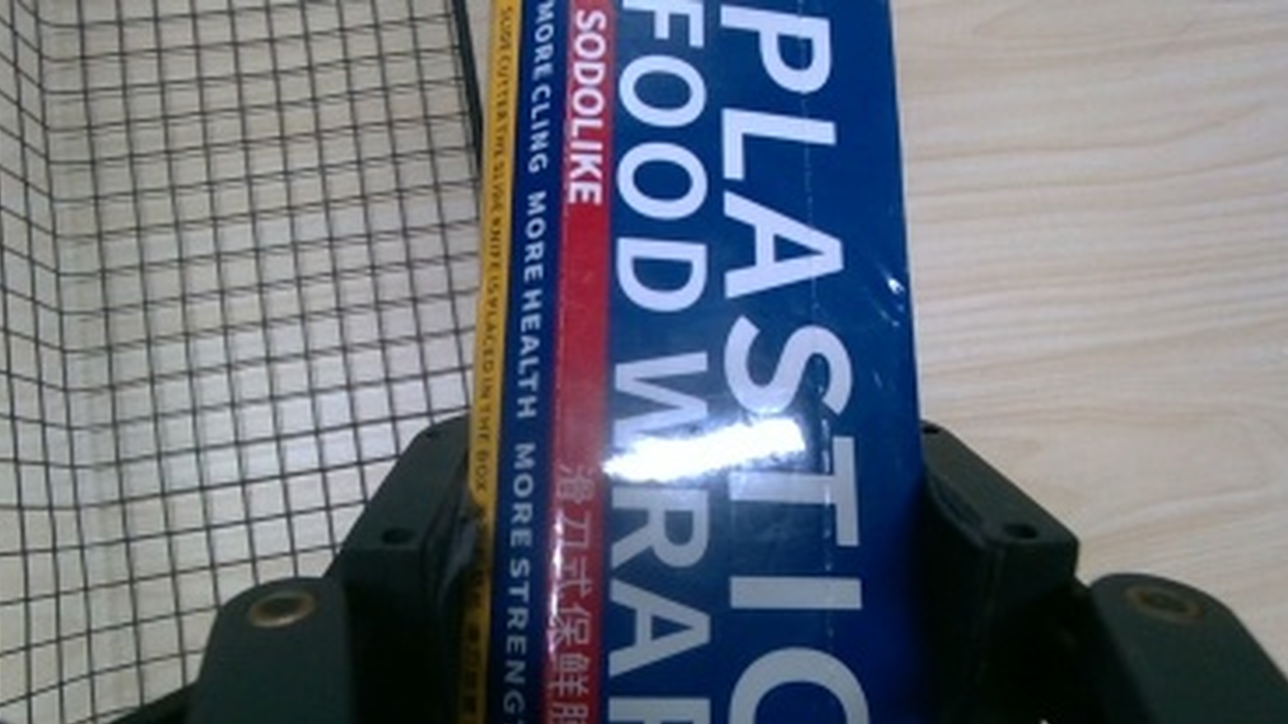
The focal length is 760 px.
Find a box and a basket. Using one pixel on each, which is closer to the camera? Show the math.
Box: at (698, 687), depth ≈ 7.7 cm
Basket: at (173, 173), depth ≈ 26.4 cm
Compare the depths: 7.7 < 26.4
Closer: box
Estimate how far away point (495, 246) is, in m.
0.091
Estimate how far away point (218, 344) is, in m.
0.257
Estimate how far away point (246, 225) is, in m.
0.263
